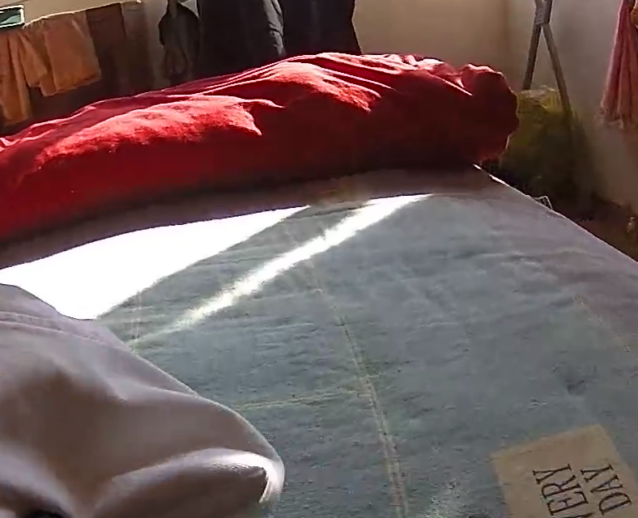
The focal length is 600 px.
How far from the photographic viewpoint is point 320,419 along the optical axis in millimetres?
345

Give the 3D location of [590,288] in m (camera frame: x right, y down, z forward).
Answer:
(0.236, 0.017, 0.487)

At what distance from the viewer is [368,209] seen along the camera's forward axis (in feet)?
2.28

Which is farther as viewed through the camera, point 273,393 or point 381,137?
point 381,137

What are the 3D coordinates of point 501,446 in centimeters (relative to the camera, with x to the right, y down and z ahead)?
(10.2, 9.9, 31.0)

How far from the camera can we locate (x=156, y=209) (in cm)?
76.8

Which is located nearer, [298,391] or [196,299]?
[298,391]

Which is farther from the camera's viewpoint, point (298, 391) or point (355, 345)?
point (355, 345)

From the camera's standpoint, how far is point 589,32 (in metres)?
1.99

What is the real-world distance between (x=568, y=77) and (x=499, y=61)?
517 mm

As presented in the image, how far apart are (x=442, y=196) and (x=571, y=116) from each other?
1773mm

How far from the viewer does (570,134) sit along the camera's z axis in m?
2.22

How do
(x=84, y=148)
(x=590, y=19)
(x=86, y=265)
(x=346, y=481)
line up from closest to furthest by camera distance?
(x=346, y=481), (x=86, y=265), (x=84, y=148), (x=590, y=19)

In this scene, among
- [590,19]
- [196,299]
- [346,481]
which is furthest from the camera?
[590,19]

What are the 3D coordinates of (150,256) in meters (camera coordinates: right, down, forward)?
(-0.174, -0.006, 0.612)

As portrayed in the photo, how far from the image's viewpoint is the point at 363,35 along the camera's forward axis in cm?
251.7

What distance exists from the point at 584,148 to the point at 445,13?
0.89m

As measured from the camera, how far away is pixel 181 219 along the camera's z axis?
0.72 metres

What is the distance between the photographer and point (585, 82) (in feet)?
6.81

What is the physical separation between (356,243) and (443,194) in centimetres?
18.3

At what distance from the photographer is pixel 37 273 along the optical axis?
61.1 centimetres

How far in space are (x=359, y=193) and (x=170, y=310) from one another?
1.107ft

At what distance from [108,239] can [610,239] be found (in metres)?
1.81
